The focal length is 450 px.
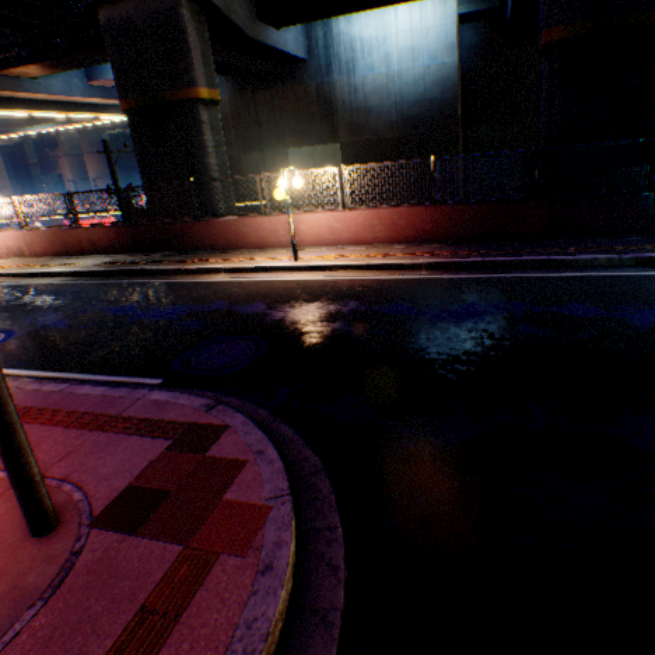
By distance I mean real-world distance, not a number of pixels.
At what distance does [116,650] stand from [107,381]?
471cm

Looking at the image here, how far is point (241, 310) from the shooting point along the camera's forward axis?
31.0ft

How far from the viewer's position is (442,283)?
9535mm

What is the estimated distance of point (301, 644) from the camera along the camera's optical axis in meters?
3.03

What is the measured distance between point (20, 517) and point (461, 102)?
24.2m

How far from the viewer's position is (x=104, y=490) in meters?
4.37

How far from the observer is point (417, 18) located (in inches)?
762

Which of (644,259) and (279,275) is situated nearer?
(644,259)

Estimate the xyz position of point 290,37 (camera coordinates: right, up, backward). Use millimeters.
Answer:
(-1654, 13198, -19465)

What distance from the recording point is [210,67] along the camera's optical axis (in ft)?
48.9

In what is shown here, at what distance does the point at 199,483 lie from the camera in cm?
428

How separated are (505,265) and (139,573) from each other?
9.05m

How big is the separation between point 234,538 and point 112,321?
744 cm

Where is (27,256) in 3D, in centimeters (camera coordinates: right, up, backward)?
(-1139, 277, -1741)

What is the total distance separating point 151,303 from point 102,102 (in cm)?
2437

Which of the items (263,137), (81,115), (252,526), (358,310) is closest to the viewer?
(252,526)

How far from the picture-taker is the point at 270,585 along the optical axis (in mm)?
3225

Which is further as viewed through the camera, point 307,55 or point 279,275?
point 307,55

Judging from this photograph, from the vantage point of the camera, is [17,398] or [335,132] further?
[335,132]

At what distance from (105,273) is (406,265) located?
924 centimetres

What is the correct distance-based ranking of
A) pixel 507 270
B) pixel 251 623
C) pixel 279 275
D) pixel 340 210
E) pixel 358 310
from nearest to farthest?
1. pixel 251 623
2. pixel 358 310
3. pixel 507 270
4. pixel 279 275
5. pixel 340 210

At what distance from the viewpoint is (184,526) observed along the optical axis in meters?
3.82

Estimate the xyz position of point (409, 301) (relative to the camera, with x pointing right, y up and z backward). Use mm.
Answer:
(1627, 539, -8727)
